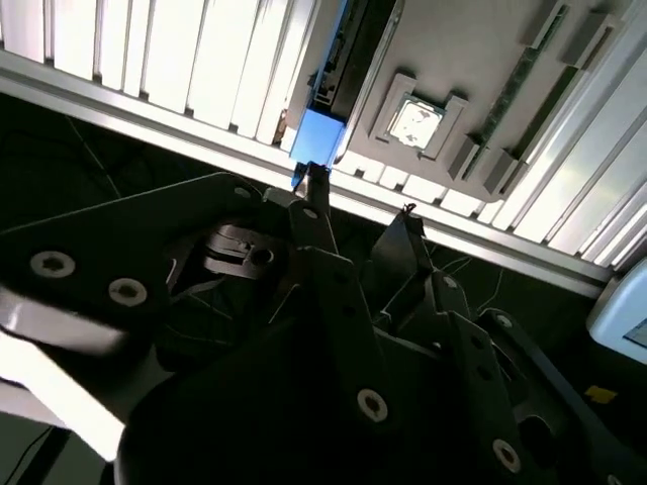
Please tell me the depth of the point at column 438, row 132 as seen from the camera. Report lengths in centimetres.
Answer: I'd say 32.8 centimeters.
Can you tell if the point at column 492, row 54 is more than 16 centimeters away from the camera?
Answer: yes
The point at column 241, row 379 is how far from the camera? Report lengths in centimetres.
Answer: Depth: 6.7 centimeters.
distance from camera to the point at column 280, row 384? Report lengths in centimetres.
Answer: Looks like 6.9 centimeters.
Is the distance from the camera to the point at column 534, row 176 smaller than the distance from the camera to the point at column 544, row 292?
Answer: yes
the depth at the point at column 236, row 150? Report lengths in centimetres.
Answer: Somewhere near 36.7 centimeters.
